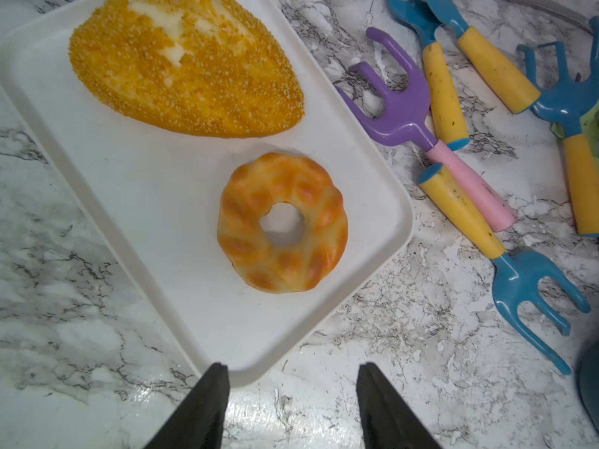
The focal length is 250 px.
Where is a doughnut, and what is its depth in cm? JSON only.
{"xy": [282, 178], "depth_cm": 19.6}
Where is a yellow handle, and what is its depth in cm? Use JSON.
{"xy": [514, 89], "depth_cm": 26.3}
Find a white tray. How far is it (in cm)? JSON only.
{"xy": [146, 177], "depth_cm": 19.6}
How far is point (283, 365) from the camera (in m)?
0.20
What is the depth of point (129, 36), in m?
0.15
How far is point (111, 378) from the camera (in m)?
0.18
